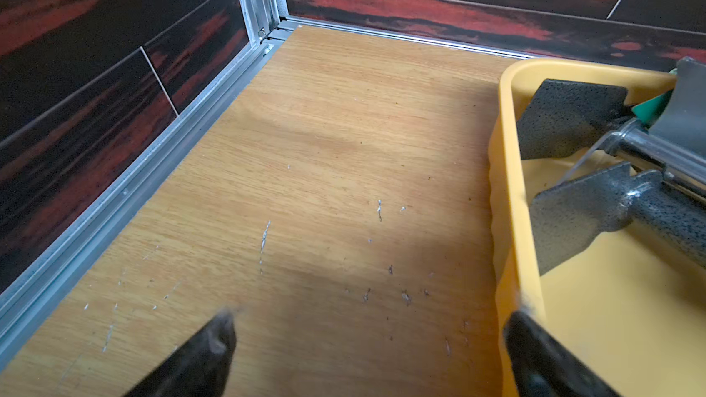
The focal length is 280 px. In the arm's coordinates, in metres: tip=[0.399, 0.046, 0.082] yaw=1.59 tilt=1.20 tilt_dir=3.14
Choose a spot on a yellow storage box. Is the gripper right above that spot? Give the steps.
Yellow storage box: at (505, 174)
Going straight down, the gripper lands at: (357, 367)
Error right in the image ≈ 0.084 m
Error up in the image ≈ 0.079 m
Image right, in the arm's axes = (cos(yaw), sin(yaw)) = (cos(1.59), sin(1.59)) = (-0.019, 1.000)
Image up, in the arm's axes = (-sin(yaw), cos(yaw)) = (-1.000, -0.019)
Move = error right × image right + error up × image up = 0.084 × (-0.019, 1.000) + 0.079 × (-1.000, -0.019) = (-0.081, 0.082) m
New position = tip + move = (0.399, 0.046) + (-0.081, 0.082) = (0.318, 0.128) m
Length of the move = √((-0.081)² + 0.082²) = 0.115 m
Lined up (within 0.02 m)? 0.115 ≥ 0.02, so no
